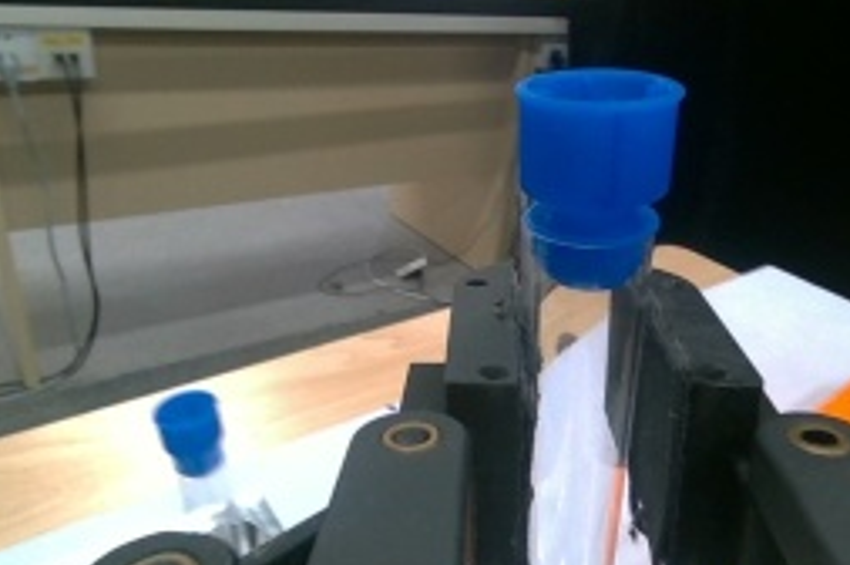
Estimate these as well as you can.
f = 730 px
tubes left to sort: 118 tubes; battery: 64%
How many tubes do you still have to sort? I have 118 tubes left to sort.
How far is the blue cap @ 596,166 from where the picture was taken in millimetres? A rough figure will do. 75 millimetres
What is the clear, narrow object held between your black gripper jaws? A clear tube with a stopper
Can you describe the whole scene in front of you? My black gripper is holding a clear tube with a blue cap above a light wooden table with white paper on it. Another blue-capped tube is on the left. Behind the table are a beige panel, a grey floor and some cables.
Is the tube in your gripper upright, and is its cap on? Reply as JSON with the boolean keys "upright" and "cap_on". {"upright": true, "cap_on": true}
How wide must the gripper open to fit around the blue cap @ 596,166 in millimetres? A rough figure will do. 16 millimetres
